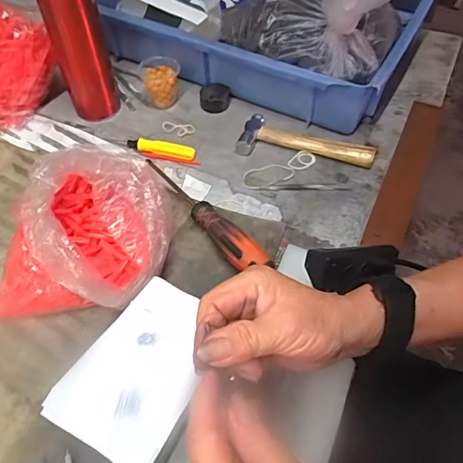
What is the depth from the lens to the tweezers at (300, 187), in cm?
49.7
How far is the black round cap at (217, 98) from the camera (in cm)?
57.9
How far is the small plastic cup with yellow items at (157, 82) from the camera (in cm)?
57.7
